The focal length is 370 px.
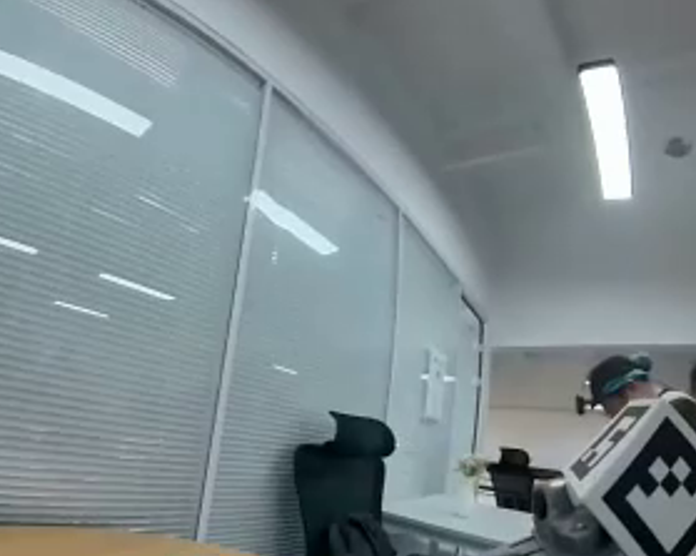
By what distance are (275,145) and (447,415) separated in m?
2.12

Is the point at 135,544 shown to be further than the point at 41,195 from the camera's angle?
No

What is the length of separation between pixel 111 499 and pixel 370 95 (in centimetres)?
248.7

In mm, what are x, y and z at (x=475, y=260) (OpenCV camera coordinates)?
(1165, -181, 3681)

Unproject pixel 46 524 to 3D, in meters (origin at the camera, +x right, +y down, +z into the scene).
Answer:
(-0.645, 0.525, 0.522)

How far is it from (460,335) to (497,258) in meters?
1.46

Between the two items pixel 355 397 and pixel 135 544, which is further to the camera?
pixel 355 397

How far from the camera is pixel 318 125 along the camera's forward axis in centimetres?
175.4

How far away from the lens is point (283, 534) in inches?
44.17

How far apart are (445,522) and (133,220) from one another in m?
1.66

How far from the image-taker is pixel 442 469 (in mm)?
2546

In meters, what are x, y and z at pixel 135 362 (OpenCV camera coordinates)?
(-0.520, 0.194, 0.819)

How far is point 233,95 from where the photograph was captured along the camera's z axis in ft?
4.39

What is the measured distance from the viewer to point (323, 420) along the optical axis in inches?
55.57

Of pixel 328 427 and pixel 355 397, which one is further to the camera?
pixel 355 397

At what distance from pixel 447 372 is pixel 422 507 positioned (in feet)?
3.64

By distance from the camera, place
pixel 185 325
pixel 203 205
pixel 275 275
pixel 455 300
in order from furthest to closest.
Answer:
pixel 455 300
pixel 275 275
pixel 203 205
pixel 185 325

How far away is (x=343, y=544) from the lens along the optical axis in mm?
1005

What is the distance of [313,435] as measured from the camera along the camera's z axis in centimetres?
134.3

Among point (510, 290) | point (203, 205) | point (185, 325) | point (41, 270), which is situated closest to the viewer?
point (41, 270)

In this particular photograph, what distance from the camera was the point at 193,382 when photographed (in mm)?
951

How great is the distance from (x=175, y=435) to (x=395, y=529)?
1.17 metres

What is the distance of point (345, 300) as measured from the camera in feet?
5.49
